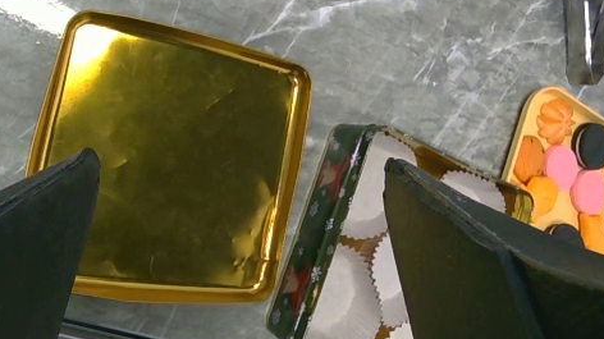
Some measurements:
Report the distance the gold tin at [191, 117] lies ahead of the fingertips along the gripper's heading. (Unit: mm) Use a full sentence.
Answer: The gold tin at [191, 117] lies ahead of the gripper tips, along the gripper axis, by 135 mm.
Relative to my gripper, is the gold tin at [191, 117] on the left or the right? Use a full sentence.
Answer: The gold tin at [191, 117] lies to the gripper's left.
